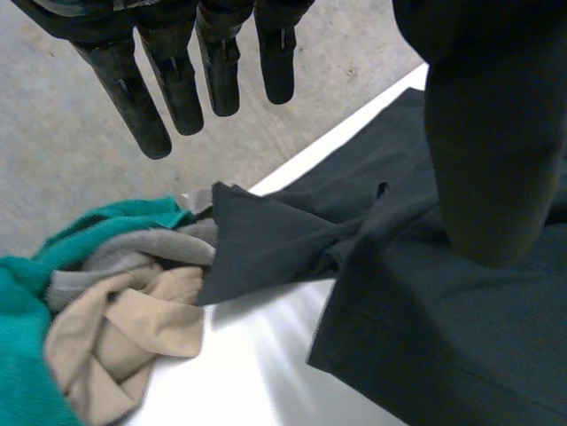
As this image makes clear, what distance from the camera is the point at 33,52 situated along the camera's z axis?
0.550 m

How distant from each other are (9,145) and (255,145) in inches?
16.47

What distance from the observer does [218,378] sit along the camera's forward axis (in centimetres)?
28.9

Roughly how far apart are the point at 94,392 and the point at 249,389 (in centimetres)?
14.1

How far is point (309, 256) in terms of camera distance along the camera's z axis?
32.5 cm

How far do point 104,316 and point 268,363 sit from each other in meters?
0.164

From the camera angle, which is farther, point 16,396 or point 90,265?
point 90,265

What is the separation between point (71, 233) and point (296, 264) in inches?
10.31

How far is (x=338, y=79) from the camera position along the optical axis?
0.729 meters

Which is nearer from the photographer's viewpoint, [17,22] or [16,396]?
[16,396]

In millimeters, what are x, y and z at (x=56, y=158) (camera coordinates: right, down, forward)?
(-393, -99, 594)

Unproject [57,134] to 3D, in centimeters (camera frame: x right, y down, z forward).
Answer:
(-38.6, -13.8, 58.6)

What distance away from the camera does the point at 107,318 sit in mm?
319

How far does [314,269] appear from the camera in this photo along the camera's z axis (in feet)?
1.080

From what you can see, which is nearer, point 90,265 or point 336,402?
point 336,402

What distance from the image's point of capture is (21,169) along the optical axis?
58.1 centimetres

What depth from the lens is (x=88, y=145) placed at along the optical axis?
605mm

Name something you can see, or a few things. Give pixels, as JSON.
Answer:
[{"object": "trousers", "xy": [266, 240]}]
